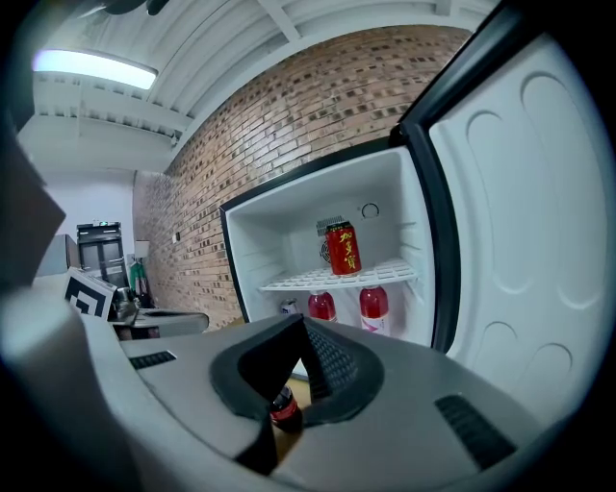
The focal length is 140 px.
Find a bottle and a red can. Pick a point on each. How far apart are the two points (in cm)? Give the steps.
Bottle: pixel (372, 298), depth ~ 28.9 cm
Red can: pixel (345, 260), depth ~ 28.9 cm
Offset across the image ~ 10.6 cm
Depth offset = 28.9 - 28.9 = 0.0 cm
Distance = sqrt(offset across the image**2 + depth offset**2) = sqrt(10.6**2 + 0.0**2) = 10.6 cm
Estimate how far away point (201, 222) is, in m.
1.010
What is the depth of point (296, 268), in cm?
48.5
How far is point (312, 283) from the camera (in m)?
0.306
